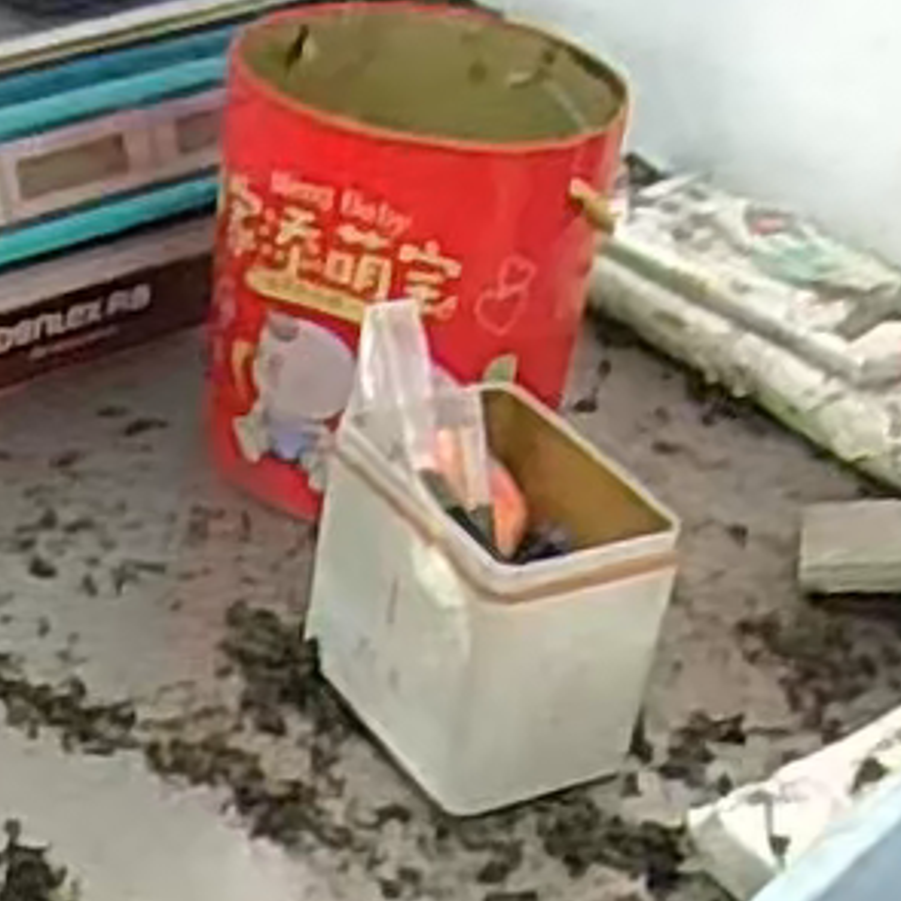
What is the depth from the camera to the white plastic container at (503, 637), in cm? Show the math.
Opposite edges: (489, 383), (489, 813)
Actual size across the line of sight ≈ 16.0 cm
Size in pixels = 813 − 383 = 430 px
Focal length ≈ 1890 px
Distance from the camera = focal length × actual size ÷ size in pixels = 1890 × 16.0 ÷ 430 = 70.3 cm
